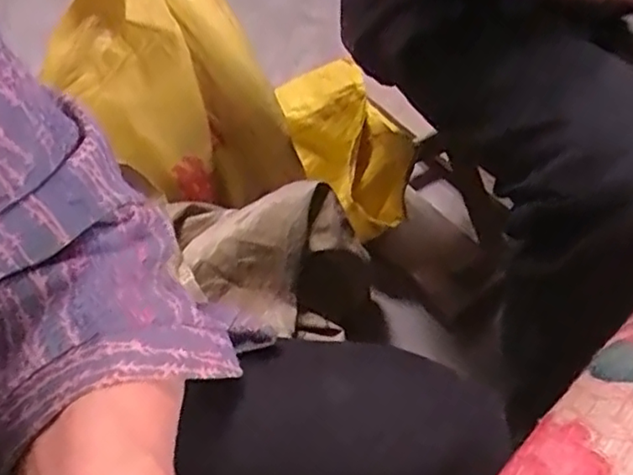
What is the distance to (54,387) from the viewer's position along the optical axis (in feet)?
0.785

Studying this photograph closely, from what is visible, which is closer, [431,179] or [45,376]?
[45,376]

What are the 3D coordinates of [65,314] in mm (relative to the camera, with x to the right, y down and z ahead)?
(-98, 30, 253)

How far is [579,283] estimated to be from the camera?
66.1 cm

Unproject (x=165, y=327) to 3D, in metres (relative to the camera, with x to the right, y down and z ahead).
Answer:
(-0.062, 0.037, 0.265)

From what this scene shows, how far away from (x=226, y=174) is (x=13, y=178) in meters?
0.512

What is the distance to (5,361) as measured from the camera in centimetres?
26.2

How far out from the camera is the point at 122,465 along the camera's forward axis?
0.667 ft

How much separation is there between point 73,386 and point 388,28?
17.51 inches

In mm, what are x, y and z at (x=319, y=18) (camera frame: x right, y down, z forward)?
(5, -399, 1172)

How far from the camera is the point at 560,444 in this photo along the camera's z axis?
0.884 ft

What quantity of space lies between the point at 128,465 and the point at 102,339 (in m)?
0.059

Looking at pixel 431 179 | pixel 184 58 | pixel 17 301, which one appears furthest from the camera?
pixel 431 179

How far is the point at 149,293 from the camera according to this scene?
27.4cm

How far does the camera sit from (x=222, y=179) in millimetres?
760

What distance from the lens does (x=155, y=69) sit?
681 millimetres

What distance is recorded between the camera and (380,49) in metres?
0.604

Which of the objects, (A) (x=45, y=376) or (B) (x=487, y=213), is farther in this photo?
(B) (x=487, y=213)

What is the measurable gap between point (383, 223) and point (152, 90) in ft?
1.191

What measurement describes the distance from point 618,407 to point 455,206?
0.744 m

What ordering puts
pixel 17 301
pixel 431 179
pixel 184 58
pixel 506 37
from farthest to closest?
pixel 431 179, pixel 184 58, pixel 506 37, pixel 17 301

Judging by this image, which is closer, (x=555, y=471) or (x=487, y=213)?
(x=555, y=471)

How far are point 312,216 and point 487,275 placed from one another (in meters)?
0.377
